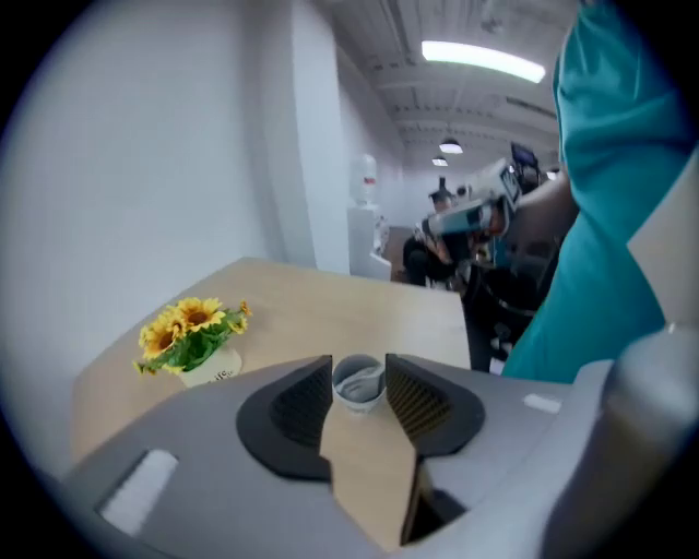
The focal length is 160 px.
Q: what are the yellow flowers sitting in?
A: a small whitish pot
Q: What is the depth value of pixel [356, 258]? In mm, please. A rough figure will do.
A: About 1713 millimetres.
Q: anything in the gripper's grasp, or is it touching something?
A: Can't tell for sure; a white cup shows between the fingertips
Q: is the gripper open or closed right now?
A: The gripper is open, with a gap between its two black fingers.
